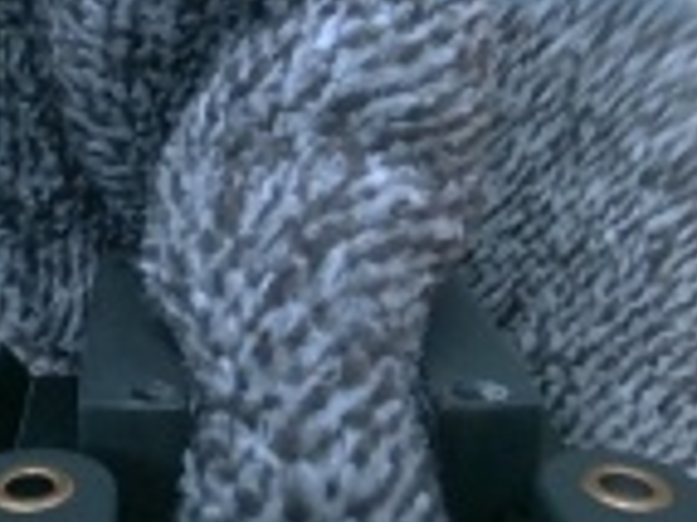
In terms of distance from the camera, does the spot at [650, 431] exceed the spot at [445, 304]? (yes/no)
yes
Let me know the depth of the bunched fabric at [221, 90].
8.2 centimeters
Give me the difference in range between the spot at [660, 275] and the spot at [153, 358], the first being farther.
5.6 centimeters
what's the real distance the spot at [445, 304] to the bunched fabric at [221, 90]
2.5 centimeters
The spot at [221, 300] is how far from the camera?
7.7 centimeters
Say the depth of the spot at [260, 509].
7.1 centimeters
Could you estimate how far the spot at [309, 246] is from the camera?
7.8 centimeters
